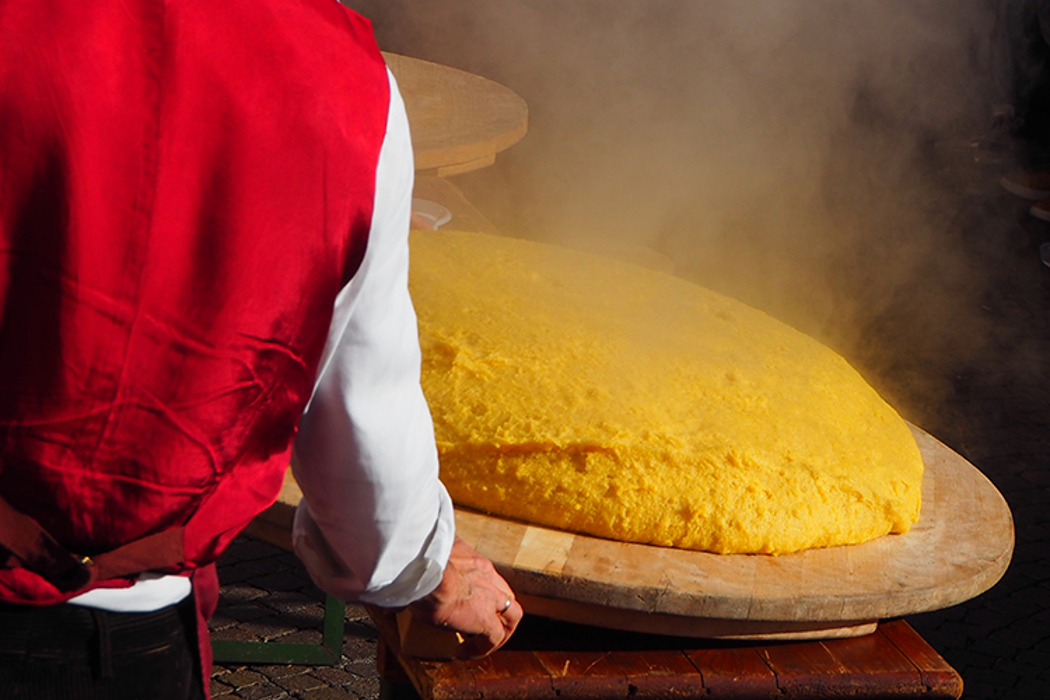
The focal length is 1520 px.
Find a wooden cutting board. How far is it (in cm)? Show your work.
Location: (752, 584)
Endpoints: (259, 534), (1010, 556)
Size in pixels = √((1010 - 259)² + (556 - 534)²) = 751 px
Physical size ≈ 83.0 cm
Distance = focal length · physical size / size in pixels = 1520 · 83.0 / 751 = 168.0 cm
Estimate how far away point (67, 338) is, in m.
1.18
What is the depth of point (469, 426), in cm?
179.2
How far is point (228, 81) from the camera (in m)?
1.17
